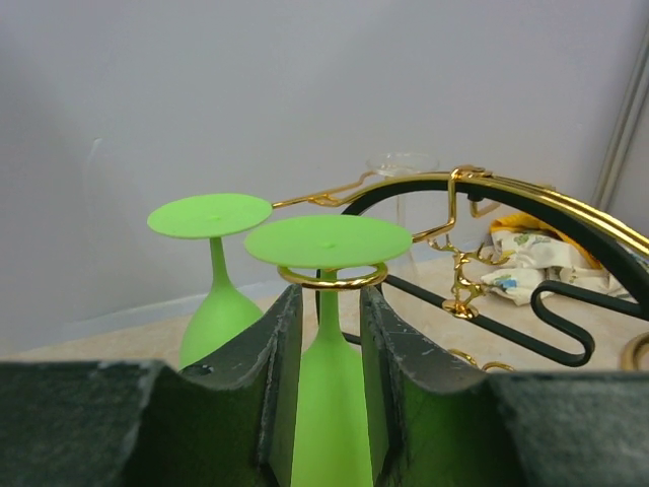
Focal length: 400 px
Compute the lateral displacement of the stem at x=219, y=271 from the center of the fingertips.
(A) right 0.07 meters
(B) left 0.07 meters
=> (B)
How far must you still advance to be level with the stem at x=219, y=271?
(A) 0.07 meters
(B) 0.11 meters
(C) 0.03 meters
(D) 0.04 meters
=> (A)
